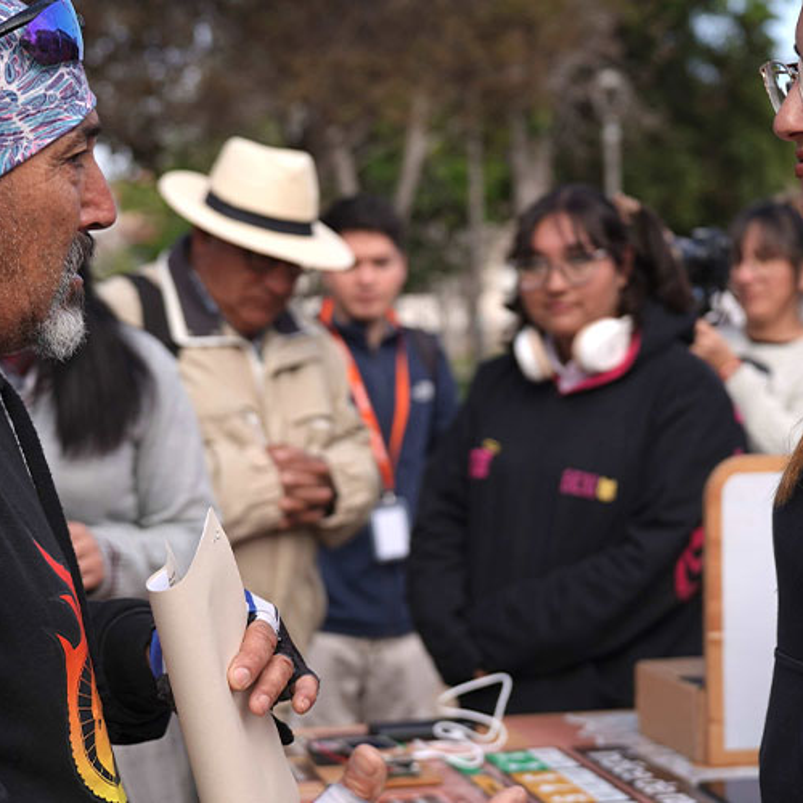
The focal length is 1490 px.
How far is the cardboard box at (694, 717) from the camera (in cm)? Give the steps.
Endpoints: (638, 664), (755, 765)
Actual size ≈ 29.3 cm
Apparent size = √((755 − 638)² + (765 − 664)²) = 155 px
Depth = focal length × actual size ÷ apparent size = 1490 × 29.3 ÷ 155 = 281.7 cm
